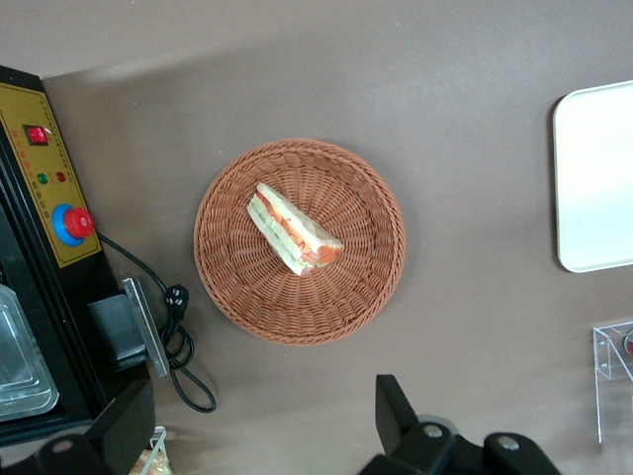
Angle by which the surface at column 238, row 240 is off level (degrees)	3
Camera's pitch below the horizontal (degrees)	78
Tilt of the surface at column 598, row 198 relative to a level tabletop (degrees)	1
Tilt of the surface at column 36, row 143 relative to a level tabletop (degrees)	86
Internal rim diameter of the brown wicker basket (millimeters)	271
